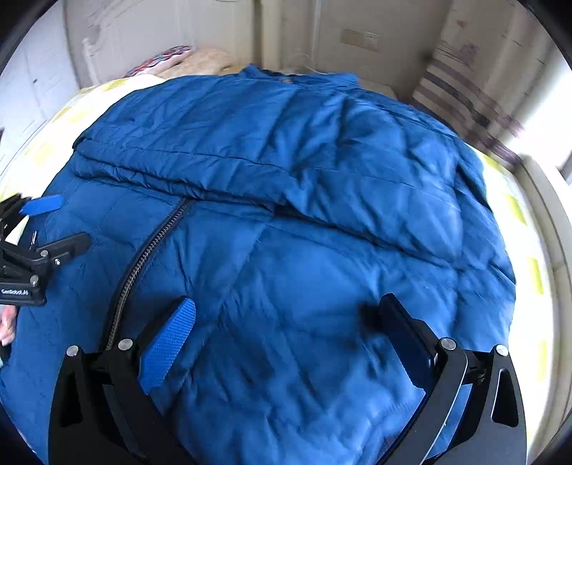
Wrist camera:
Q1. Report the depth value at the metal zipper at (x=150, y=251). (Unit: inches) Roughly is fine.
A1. 5 inches

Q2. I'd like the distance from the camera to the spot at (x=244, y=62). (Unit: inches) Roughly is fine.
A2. 31 inches

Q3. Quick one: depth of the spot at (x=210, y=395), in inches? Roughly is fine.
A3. 3 inches

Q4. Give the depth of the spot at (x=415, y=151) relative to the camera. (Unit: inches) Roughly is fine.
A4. 5 inches

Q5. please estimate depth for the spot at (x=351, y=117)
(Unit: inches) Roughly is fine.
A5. 5 inches

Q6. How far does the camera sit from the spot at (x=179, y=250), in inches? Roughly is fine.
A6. 5 inches

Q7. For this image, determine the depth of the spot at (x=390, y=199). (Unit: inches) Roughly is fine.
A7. 4 inches

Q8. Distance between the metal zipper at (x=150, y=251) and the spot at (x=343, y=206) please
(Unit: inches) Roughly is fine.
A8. 5 inches

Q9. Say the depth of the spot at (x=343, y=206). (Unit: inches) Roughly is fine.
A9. 4 inches

